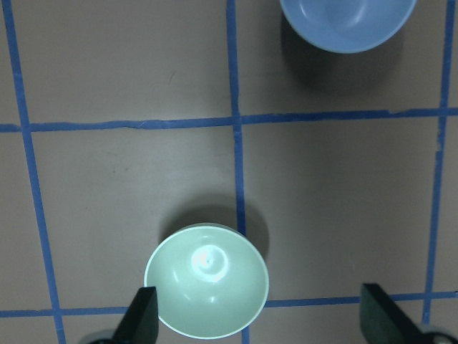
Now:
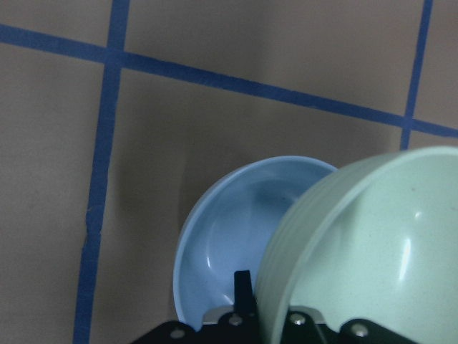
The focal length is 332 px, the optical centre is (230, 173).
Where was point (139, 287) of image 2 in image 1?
[264, 29]
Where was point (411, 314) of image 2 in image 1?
out of view
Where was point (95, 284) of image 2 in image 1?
[238, 28]
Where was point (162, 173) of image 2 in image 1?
out of view
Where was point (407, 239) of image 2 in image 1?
out of view
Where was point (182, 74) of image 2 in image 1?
out of view
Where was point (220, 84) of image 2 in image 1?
out of view
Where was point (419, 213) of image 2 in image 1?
out of view
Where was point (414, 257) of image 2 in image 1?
out of view
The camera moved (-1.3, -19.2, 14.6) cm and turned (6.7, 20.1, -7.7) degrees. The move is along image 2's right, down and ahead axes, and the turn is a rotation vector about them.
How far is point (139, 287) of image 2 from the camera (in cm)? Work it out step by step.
Match in image 1: (264, 29)
Lens distortion: small
Corrected for the turn = (264, 29) rotated by (-6.7, -20.1, 7.7) degrees = (163, 69)
Shift in y = 69 - 287 = -218 px
Pixels from centre = 69 - 173 = -104 px
Depth = (focal length * move down - pixels from centre * move ahead) / shift = (332 * (-19.2) - (-104) * 14.6) / (-218) = (-6374.4 - (-1518.4)) / (-218) = -4856 / (-218) = 22.3 cm
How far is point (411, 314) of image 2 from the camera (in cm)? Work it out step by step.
Match in image 1: out of view, so can't triangulate
Depth by eye ~ 16.3 cm
